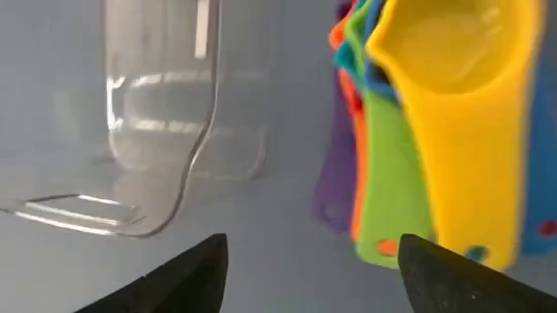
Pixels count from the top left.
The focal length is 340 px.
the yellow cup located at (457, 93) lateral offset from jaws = 6 centimetres right
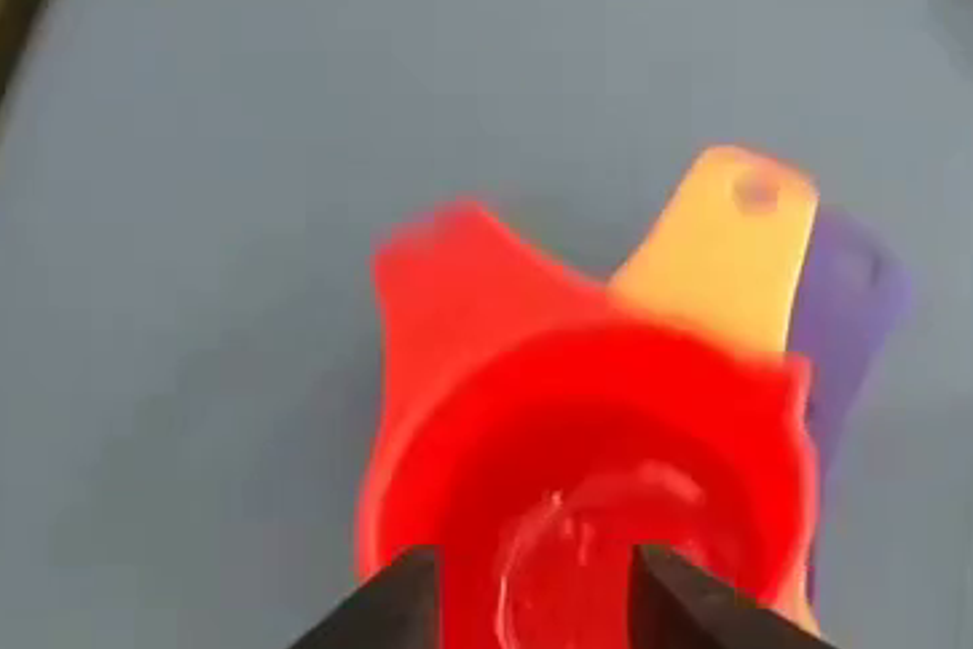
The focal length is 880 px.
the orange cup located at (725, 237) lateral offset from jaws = 4 centimetres right
